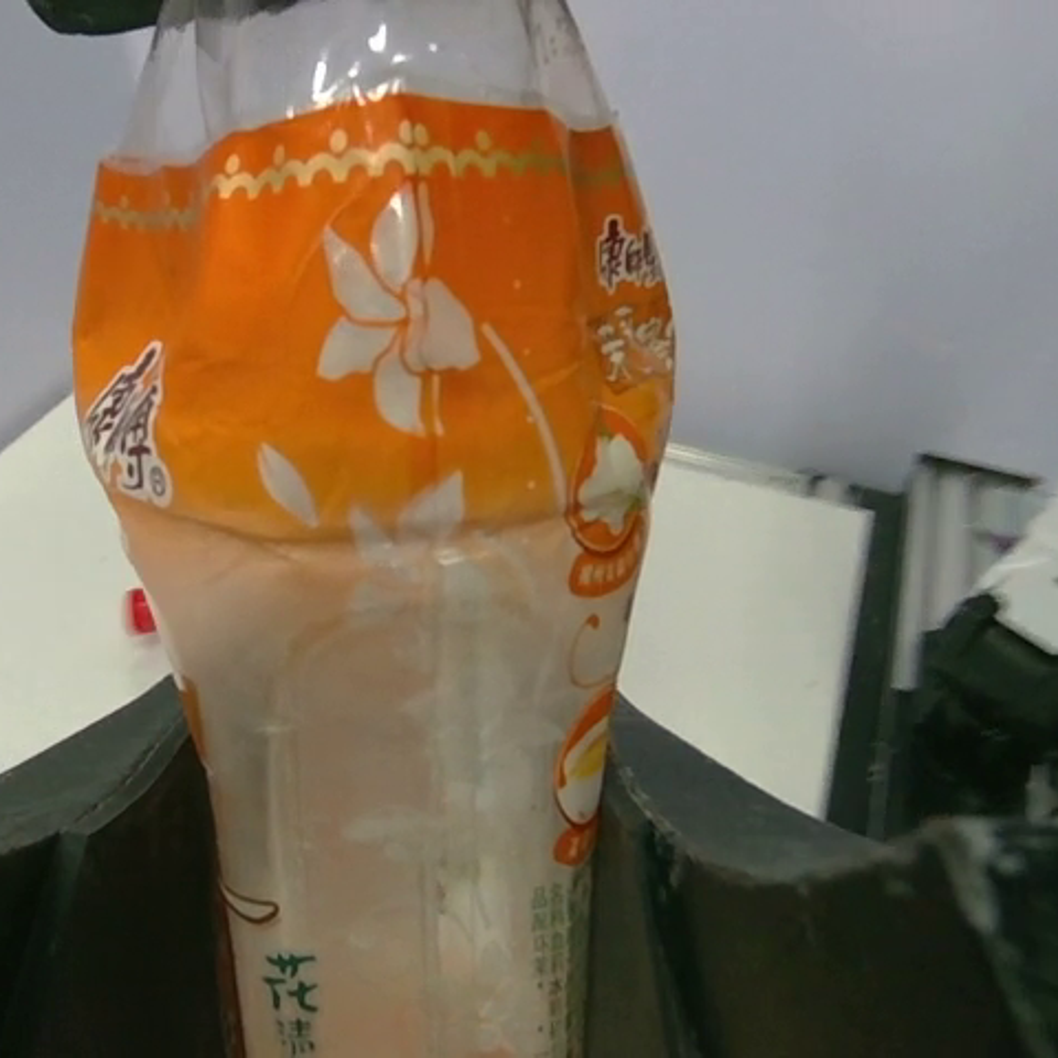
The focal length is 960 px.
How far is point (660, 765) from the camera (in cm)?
9.1
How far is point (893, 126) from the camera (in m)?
0.646
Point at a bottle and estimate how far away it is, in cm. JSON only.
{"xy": [375, 340], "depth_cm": 6.4}
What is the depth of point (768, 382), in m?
0.805
